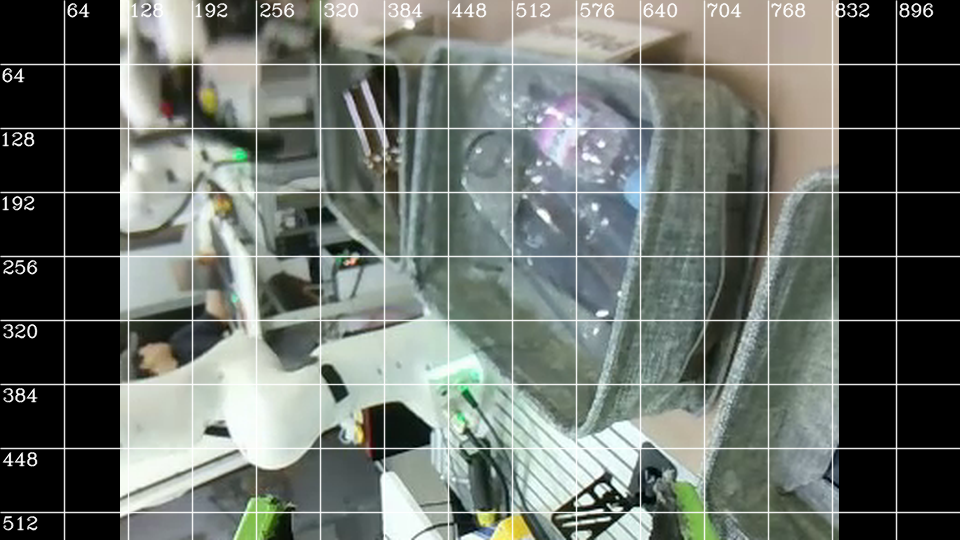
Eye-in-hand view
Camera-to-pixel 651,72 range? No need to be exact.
35 centimetres
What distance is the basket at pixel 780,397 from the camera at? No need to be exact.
37 centimetres
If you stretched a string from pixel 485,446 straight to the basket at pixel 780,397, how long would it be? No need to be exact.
72 centimetres
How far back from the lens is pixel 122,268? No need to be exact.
414 centimetres
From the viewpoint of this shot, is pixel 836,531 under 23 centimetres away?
no
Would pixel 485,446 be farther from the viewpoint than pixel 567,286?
yes
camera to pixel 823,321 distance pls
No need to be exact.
34 centimetres
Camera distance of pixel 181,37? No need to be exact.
40 centimetres
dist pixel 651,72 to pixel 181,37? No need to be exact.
29 centimetres
